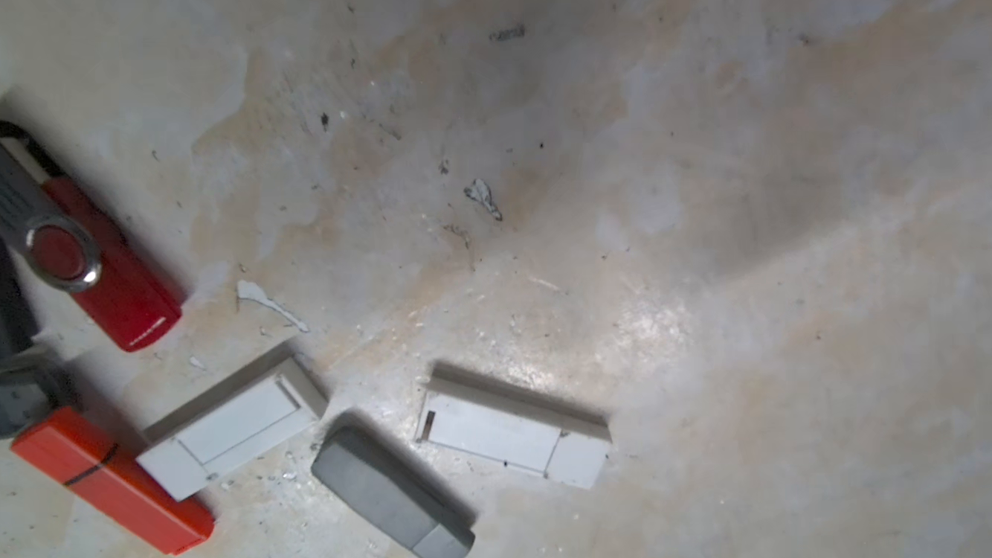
**Length of the grey flash drive near (391, 489) (longest side)?
(A) 0.038 metres
(B) 0.026 metres
(C) 0.056 metres**
C

**Can you estimate how wide the grey flash drive near (391, 489) actually is?
(A) 0.009 metres
(B) 0.041 metres
(C) 0.020 metres
(D) 0.005 metres**
C

**what is distance of the grey flash drive near (391, 489) to the camera
(A) 0.099 metres
(B) 0.231 metres
(C) 0.065 metres
(D) 0.151 metres**
D

